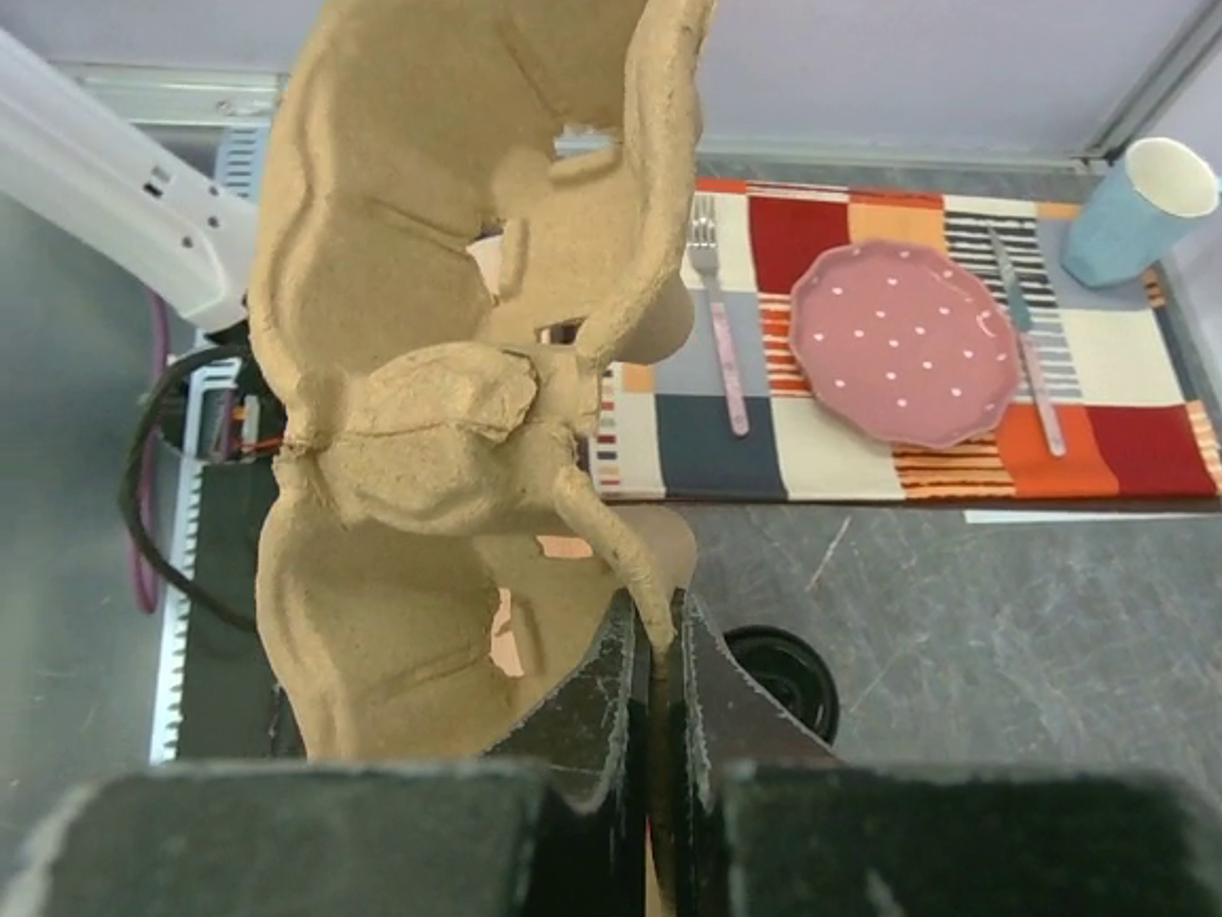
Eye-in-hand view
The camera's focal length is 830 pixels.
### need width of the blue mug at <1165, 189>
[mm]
74 millimetres

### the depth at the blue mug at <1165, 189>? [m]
0.682 metres

